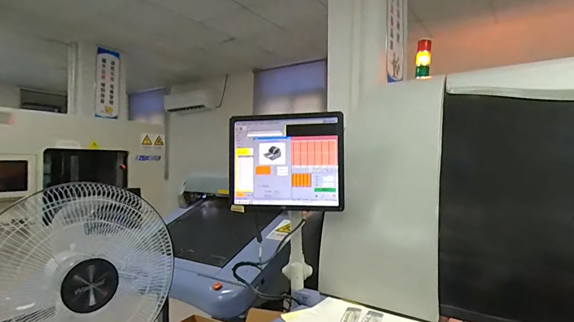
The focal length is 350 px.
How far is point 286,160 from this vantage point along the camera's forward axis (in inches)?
45.29

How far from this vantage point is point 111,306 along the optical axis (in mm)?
977

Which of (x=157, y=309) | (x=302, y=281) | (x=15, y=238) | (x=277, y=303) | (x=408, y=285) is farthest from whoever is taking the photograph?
(x=277, y=303)

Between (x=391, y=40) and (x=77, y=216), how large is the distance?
206.7cm

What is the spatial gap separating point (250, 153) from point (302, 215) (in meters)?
0.277

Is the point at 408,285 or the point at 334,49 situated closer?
the point at 408,285

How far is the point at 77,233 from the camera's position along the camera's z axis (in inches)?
37.62

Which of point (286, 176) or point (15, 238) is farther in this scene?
point (286, 176)

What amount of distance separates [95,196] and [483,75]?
142.2 cm

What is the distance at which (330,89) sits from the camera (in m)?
2.280

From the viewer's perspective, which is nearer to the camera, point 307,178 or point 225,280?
point 307,178

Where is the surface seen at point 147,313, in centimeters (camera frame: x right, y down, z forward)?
(-39.6, 43.3, 99.3)

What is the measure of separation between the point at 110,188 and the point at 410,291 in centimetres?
123.1

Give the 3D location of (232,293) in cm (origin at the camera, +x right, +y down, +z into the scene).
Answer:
(-26.2, 63.9, 168.5)

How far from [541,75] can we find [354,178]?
79.3cm

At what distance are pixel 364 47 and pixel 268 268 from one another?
1.459 meters

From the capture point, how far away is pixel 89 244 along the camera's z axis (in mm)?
1055

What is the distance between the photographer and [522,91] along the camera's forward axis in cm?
130.4

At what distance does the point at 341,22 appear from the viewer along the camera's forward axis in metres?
2.300

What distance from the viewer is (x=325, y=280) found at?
48.46 inches

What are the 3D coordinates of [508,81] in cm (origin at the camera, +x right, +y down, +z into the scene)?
(84.7, -30.4, 133.4)

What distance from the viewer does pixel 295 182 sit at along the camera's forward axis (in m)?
1.133

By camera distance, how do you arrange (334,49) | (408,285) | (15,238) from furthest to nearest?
(334,49)
(408,285)
(15,238)
